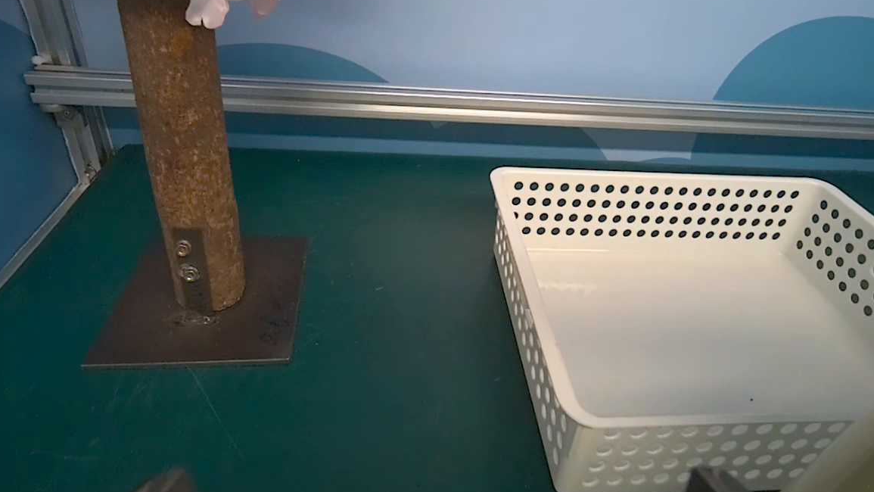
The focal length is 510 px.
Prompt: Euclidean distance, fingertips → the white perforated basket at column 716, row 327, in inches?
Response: about 16 inches

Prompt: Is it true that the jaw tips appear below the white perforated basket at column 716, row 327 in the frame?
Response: yes

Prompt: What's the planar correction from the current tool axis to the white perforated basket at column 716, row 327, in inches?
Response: right 9 inches; down 8 inches

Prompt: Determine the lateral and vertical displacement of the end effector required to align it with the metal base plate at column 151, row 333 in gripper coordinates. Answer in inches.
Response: left 8 inches; down 6 inches

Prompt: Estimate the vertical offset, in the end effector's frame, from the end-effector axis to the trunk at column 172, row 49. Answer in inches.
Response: up 1 inch

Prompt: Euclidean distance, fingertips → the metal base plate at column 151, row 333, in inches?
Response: about 14 inches

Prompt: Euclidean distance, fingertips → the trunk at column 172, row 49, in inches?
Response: about 11 inches

